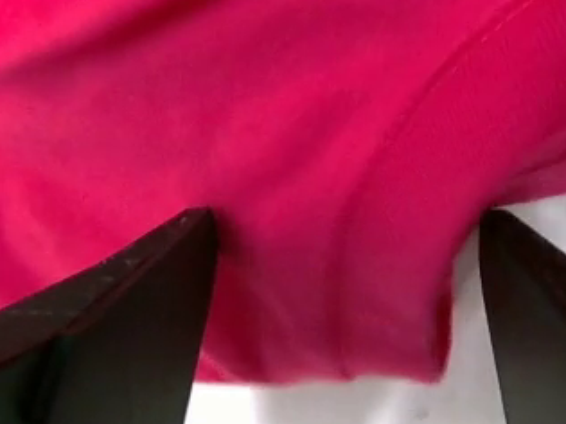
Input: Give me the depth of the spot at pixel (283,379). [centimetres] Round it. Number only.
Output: 17
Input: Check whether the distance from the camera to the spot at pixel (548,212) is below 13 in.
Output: yep
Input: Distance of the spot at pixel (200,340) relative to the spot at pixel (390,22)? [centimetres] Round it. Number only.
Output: 7
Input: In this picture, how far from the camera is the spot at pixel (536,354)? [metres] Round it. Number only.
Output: 0.10
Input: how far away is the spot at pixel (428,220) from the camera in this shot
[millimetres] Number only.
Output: 123
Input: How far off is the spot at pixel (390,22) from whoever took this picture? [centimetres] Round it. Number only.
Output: 11
